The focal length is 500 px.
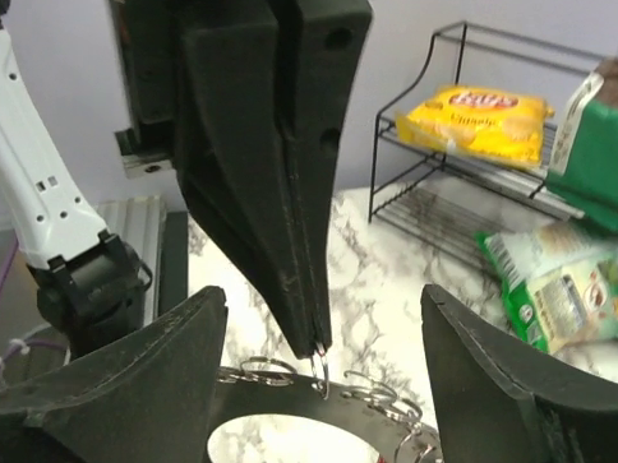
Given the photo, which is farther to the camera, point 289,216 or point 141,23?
point 289,216

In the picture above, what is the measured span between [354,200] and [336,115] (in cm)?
63.5

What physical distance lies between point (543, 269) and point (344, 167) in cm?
37.4

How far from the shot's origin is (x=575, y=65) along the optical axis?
77.9cm

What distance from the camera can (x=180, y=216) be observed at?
761 mm

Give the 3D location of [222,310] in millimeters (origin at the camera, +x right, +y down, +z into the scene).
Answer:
(-25, 23, 151)

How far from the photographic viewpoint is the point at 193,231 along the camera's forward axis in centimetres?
72.9

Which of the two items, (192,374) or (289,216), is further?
(289,216)

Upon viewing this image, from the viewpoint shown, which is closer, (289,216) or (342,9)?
(342,9)

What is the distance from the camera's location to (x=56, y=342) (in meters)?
0.570

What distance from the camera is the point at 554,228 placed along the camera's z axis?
550 millimetres

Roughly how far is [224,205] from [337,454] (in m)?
0.355

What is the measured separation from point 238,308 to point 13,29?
430 millimetres

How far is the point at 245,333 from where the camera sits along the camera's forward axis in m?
0.575

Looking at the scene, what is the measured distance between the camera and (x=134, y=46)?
5.01 inches

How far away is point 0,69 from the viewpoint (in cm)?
39.5

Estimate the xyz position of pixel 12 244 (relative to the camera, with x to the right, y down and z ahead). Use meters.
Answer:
(-0.408, 0.018, 0.712)
